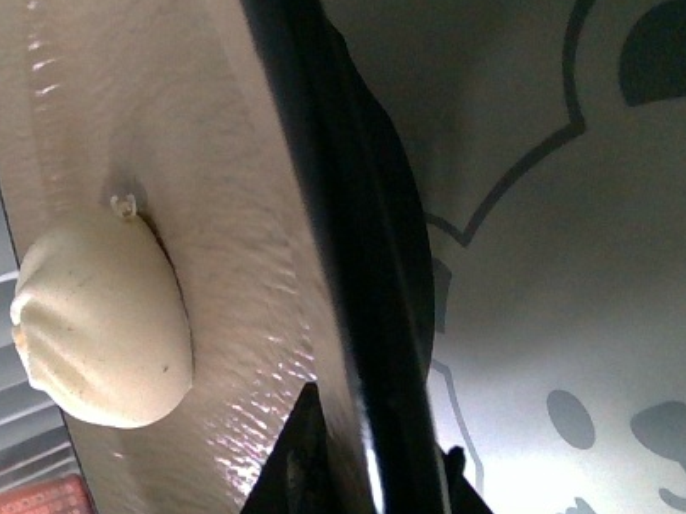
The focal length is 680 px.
### Is it more than 8 inches from the camera to the point at column 624, row 224?
Nope

### Is it the point at column 16, row 172 or the point at column 642, row 311 that's farther from the camera?
The point at column 16, row 172

### what is distance between the point at column 624, row 224 and the point at column 197, row 309
3.7 inches

### Of the point at column 197, row 309 and the point at column 406, row 48, which is a longer way from the camera?
The point at column 197, row 309

### How far does the point at column 226, row 236 lie from the point of view of this shot?
5.2 inches

